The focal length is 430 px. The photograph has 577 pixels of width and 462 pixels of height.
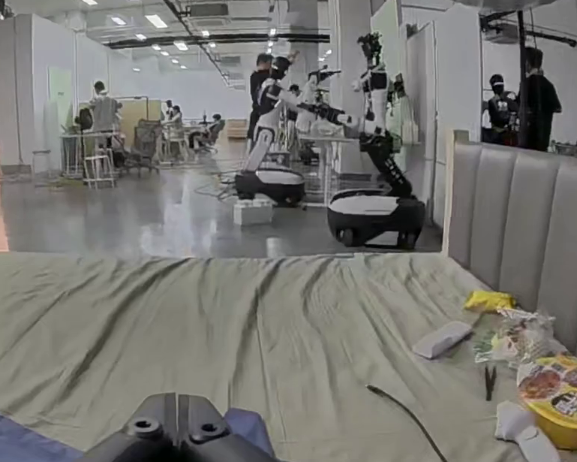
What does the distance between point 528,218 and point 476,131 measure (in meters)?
2.063

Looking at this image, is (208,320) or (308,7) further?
(308,7)

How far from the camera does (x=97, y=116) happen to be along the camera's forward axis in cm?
590.5

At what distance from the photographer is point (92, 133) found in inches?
226.67

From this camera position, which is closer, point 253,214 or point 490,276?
point 490,276

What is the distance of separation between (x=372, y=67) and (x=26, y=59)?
6.104 m

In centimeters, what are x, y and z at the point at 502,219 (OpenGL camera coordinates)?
(53.8, 2.4, -99.9)

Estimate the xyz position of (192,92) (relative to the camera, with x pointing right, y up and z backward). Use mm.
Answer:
(-1661, 2514, -7269)

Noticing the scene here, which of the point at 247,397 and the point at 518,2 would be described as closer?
the point at 247,397

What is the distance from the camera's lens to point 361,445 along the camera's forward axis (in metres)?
0.526

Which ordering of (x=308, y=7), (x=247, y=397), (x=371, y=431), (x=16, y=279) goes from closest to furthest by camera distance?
(x=371, y=431), (x=247, y=397), (x=16, y=279), (x=308, y=7)

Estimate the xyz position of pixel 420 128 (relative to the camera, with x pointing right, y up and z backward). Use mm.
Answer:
(1305, 960, -3976)

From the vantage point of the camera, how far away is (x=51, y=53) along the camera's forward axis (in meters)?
6.430

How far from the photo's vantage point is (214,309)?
2.971 feet

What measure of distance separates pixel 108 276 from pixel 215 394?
587mm

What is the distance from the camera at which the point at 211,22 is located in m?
7.418

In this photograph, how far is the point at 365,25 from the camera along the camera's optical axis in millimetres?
5779

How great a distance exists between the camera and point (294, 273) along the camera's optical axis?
3.775 feet

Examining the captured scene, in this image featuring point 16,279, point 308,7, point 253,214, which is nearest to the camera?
point 16,279

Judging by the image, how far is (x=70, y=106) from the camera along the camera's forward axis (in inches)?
275.54

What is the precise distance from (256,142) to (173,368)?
384.1 centimetres

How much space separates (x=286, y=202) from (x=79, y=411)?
12.603 ft

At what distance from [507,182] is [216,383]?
0.808 m
